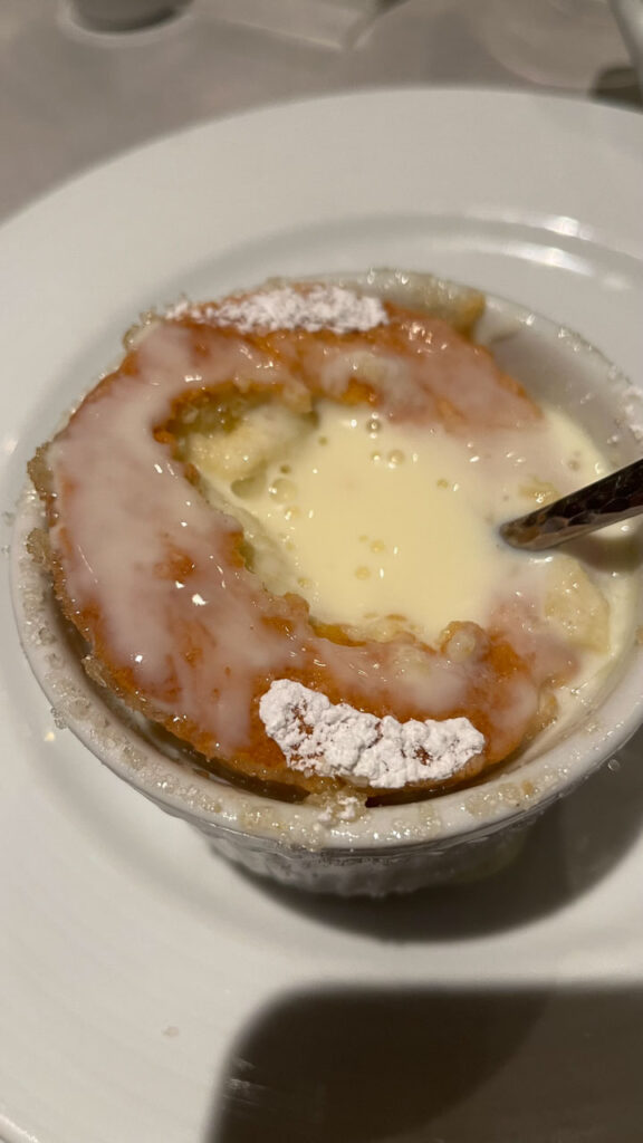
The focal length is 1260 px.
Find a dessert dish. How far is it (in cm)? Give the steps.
Pixel: (329, 541)
Endpoints: (78, 410), (600, 688)
Span in pixels = sqrt((600 - 78)^2 + (688 - 410)^2) = 591 px
Real span: about 8.3 cm
Distance from the camera = focal length * real span / span in pixels = 1260 * 8.3 / 591 = 17.7 cm
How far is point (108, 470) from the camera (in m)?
0.173
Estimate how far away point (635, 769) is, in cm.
19.8
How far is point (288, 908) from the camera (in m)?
0.188
